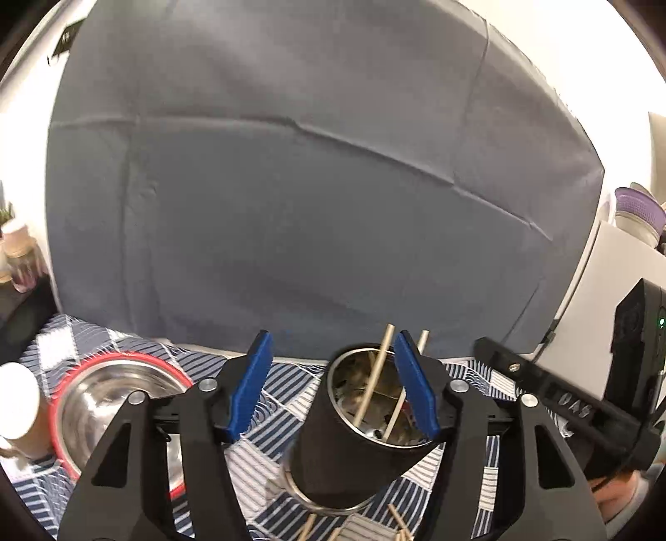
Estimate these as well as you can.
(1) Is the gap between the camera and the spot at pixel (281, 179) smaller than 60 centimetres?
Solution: yes
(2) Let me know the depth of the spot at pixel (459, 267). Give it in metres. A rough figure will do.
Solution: 0.36 metres
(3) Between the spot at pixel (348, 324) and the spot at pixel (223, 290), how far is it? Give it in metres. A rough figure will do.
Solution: 0.18 metres
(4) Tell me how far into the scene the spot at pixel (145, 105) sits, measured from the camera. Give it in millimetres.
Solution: 183 millimetres
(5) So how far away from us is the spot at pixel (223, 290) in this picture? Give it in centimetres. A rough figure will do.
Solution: 30 centimetres
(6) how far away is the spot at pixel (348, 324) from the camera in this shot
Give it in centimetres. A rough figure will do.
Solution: 37 centimetres
